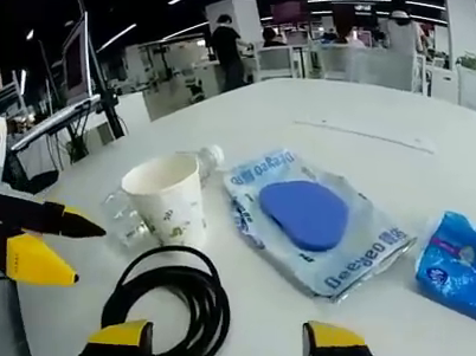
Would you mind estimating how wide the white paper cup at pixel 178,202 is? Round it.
Roughly 6 centimeters.
